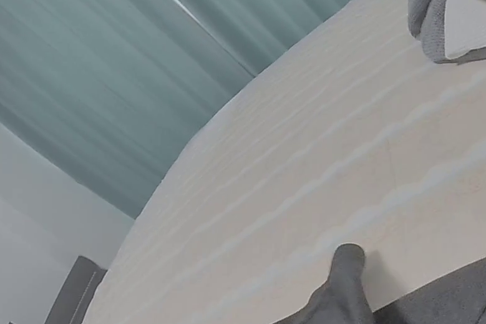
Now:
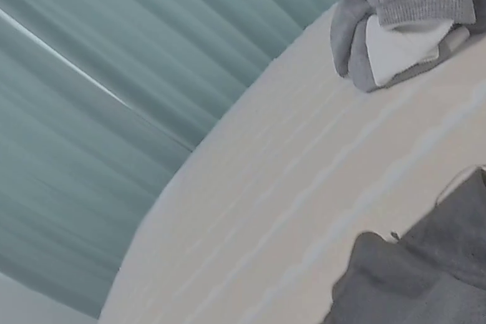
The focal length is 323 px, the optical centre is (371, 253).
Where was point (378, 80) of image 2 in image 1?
[449, 52]
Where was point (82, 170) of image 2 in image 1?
[144, 77]
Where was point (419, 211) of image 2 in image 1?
[449, 239]
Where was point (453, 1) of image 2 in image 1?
out of view
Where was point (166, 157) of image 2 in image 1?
[229, 80]
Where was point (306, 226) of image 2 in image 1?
[327, 206]
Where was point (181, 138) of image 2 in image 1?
[247, 63]
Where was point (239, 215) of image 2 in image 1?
[273, 166]
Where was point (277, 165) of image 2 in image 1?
[322, 121]
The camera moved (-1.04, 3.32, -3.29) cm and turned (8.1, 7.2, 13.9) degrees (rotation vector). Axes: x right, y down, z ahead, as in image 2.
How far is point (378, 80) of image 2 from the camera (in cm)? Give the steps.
Same point in image 1: (449, 52)
Lens distortion: too large to triangulate
Depth ≈ 28.5 cm
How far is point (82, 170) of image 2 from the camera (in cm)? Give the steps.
Same point in image 1: (144, 77)
Lens distortion: too large to triangulate
Depth ≈ 130.7 cm
